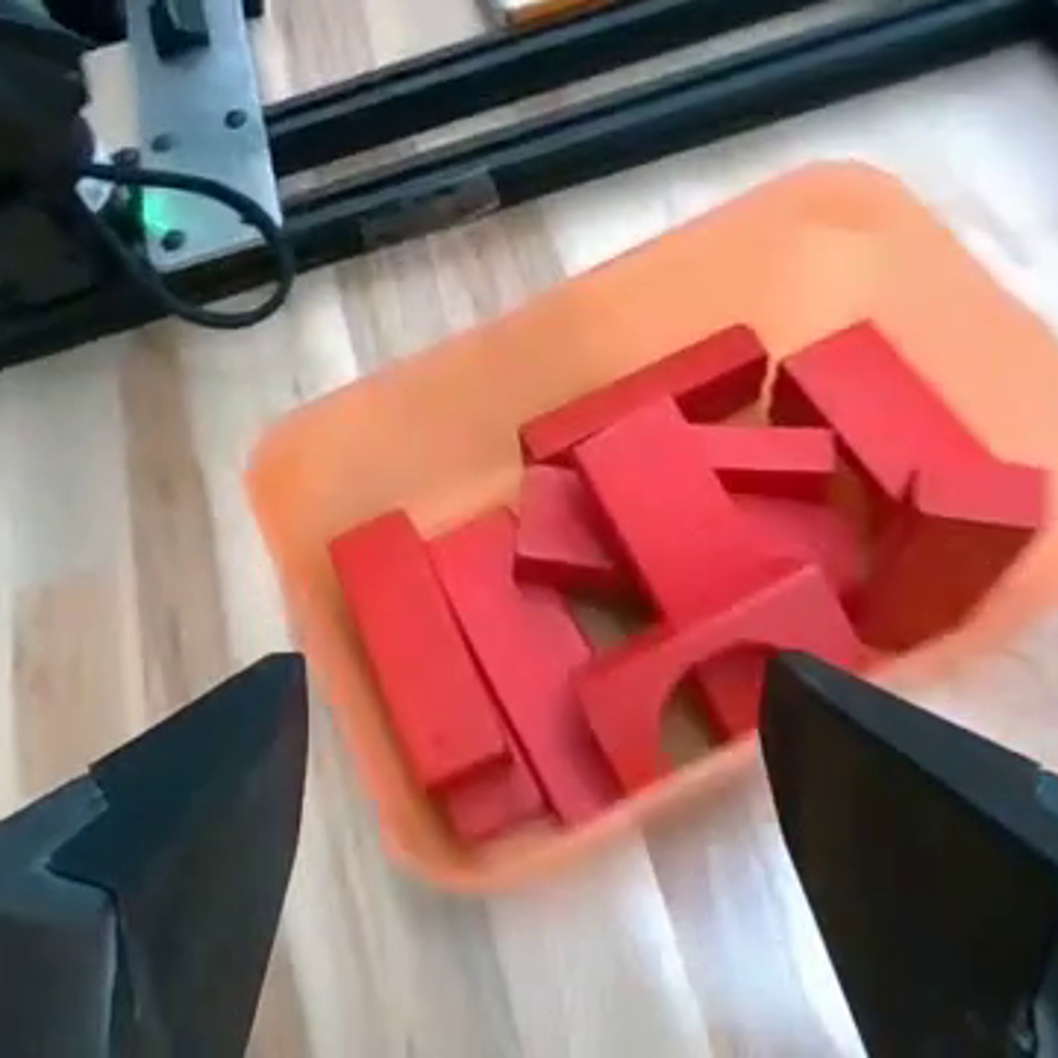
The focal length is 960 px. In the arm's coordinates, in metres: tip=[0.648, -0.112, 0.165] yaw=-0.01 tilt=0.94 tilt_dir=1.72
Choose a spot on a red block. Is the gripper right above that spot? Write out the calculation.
Red block: at (442, 715)
Spot straight below the gripper: (611, 929)
Error right in the picture ≈ -0.035 m
Error up in the picture ≈ 0.046 m
Picture right, in the arm's axes = (cos(yaw), sin(yaw)) = (cos(-0.01), sin(-0.01)) = (1.000, -0.010)
Picture up, in the arm's axes = (-sin(yaw), cos(yaw)) = (0.010, 1.000)
Move = error right × picture right + error up × picture up = -0.035 × (1.000, -0.010) + 0.046 × (0.010, 1.000) = (-0.035, 0.046) m
New position = tip + move = (0.648, -0.112) + (-0.035, 0.046) = (0.613, -0.066) m
Distance to move = √((-0.035)² + 0.046²) = 0.058 m
Lined up (within 0.02 m)? 0.058 ≥ 0.02, so no
